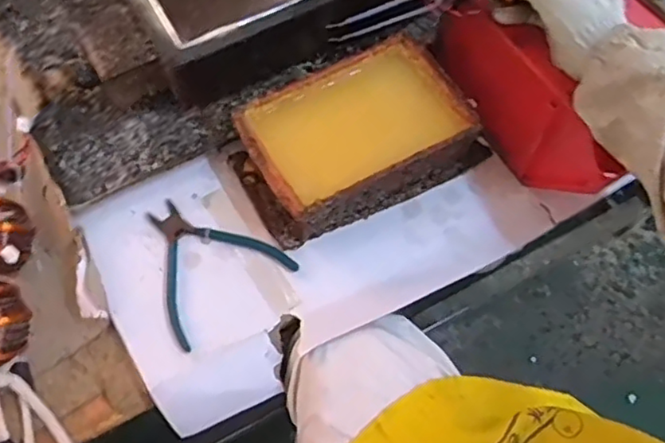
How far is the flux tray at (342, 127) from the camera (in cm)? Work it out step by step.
Edges: (263, 182), (460, 93)
True size parallel to the image plane ~ 20.9 cm
Size in pixels = sqrt((460 - 263)**2 + (182 - 93)**2) = 216 px
Focal length ~ 630 px
Depth = focal length * true size / size in pixels = 630 * 20.9 / 216 = 61.0 cm
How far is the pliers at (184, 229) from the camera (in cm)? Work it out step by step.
Edges: (182, 350), (297, 262)
True size parallel to the image plane ~ 13.6 cm
Size in pixels = sqrt((297 - 182)**2 + (350 - 262)**2) = 145 px
Depth = focal length * true size / size in pixels = 630 * 13.6 / 145 = 59.1 cm
